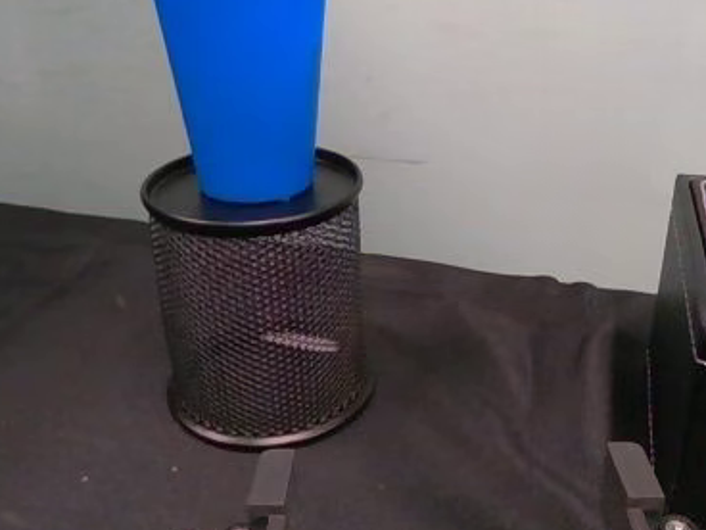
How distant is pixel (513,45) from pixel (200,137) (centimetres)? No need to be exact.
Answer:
It comes to 46 centimetres.
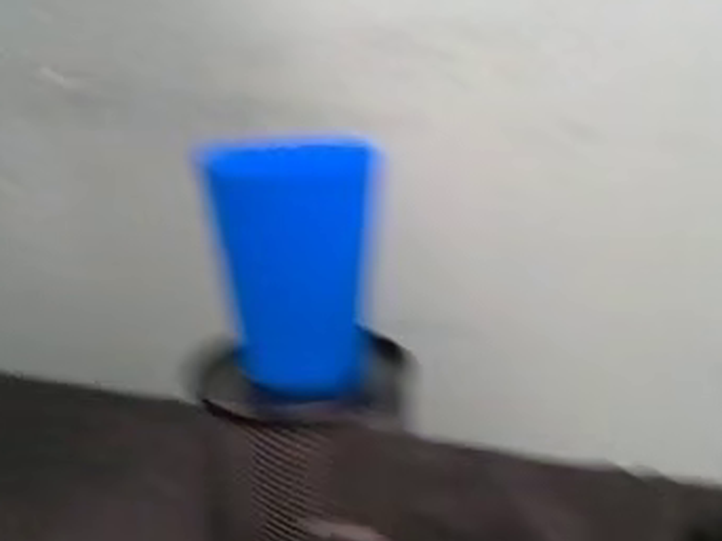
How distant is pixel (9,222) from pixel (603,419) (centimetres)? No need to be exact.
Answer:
It comes to 66 centimetres.
